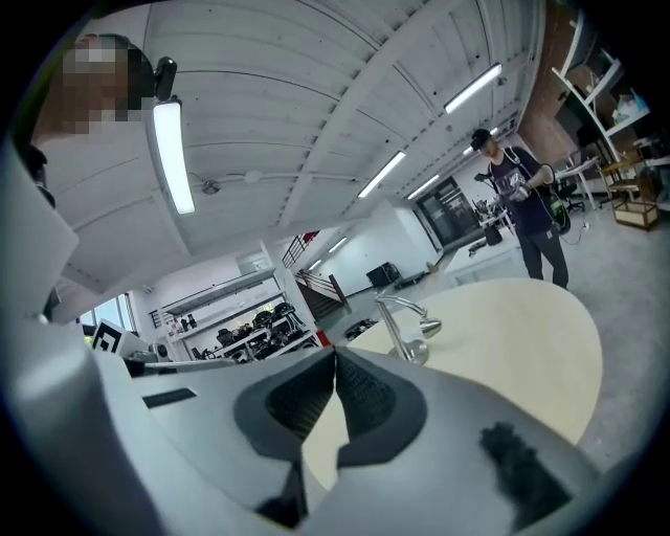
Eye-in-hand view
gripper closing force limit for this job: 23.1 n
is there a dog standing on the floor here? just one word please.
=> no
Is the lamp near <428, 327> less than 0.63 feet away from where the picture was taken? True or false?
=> False
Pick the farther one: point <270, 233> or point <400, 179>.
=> Point <400, 179>
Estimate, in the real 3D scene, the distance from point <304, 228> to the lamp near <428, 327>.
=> 12.4 feet
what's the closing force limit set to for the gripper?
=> 23.1 n
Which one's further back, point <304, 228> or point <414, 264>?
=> Point <414, 264>
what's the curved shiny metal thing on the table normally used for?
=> running water, like at a sink
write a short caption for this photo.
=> a gripper's view of a pale round-ended table in a white workshop, with a person in dark clothes standing nearby.
